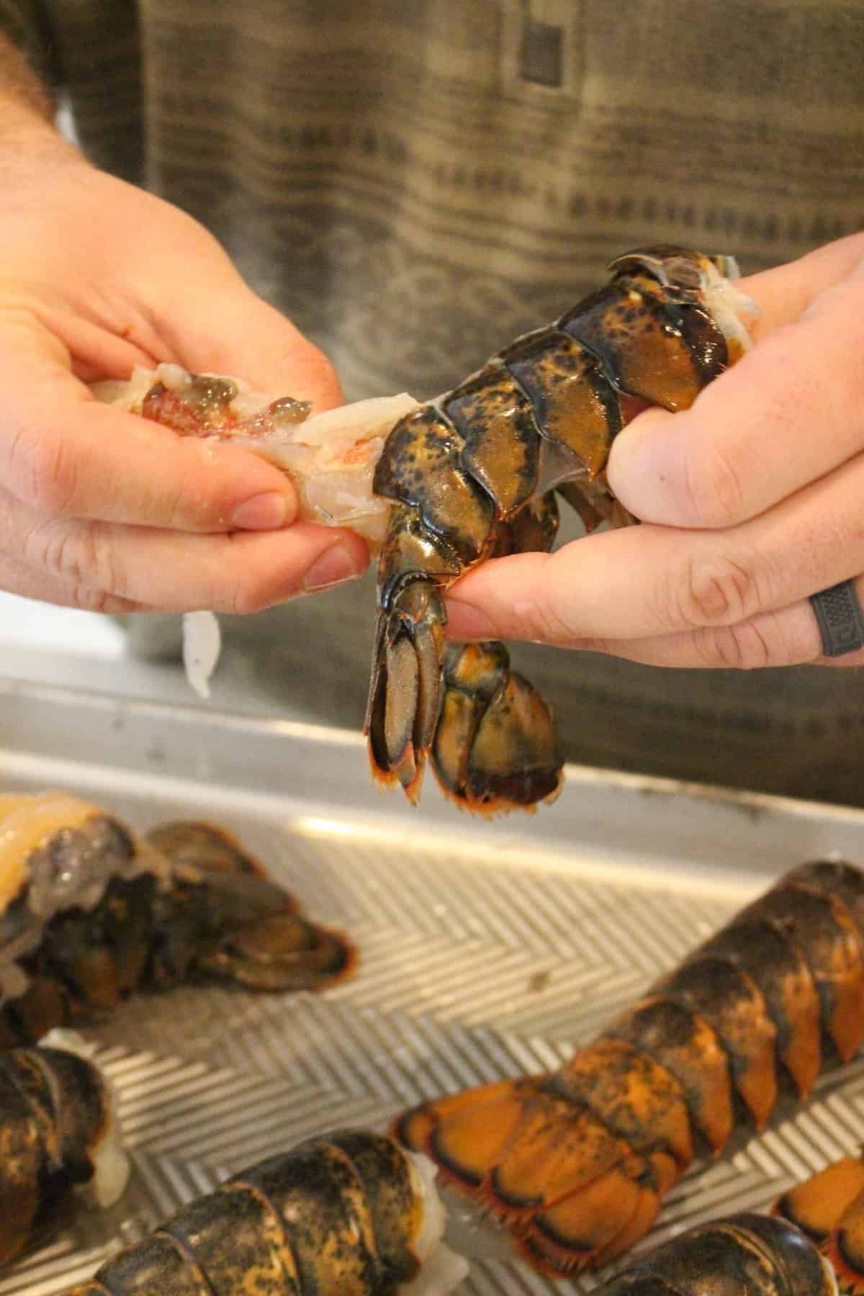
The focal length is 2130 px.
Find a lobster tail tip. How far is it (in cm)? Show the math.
Location: (494, 735)
Opposite edges: (469, 644), (515, 809)
Size in the image = sqrt((515 - 469)^2 + (809 - 644)^2) = 171 px
Actual size: about 3.8 cm
Depth = focal length * actual size / size in the image = 2130 * 3.8 / 171 = 47.3 cm
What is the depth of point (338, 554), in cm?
44.3
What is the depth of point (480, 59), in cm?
53.7
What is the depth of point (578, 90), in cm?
53.2
